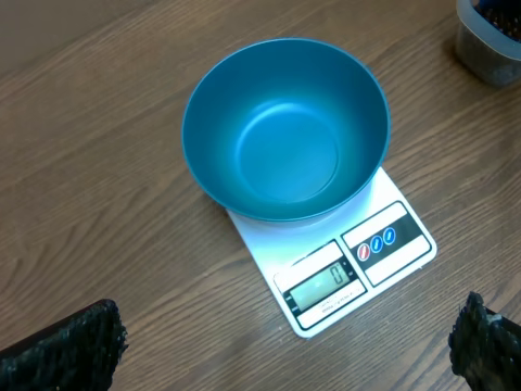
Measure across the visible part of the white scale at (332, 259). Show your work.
Actual size: about 15.2 cm
Edges: (263, 278), (404, 197)
Size in the image = sqrt((404 - 263)^2 + (278 - 197)^2) = 163 px
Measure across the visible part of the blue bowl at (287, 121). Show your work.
Actual size: about 16.5 cm
Edges: (182, 129), (389, 129)
Size in the image = 389 - 182 = 207 px
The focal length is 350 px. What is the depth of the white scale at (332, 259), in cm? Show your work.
Depth = focal length * actual size / size in the image = 350 * 15.2 / 163 = 32.6 cm
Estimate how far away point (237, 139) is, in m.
0.34
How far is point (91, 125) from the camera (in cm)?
41.7
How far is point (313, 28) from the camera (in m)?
0.45
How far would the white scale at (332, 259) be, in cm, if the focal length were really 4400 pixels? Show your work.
Depth = focal length * actual size / size in the image = 4400 * 15.2 / 163 = 410.3 cm
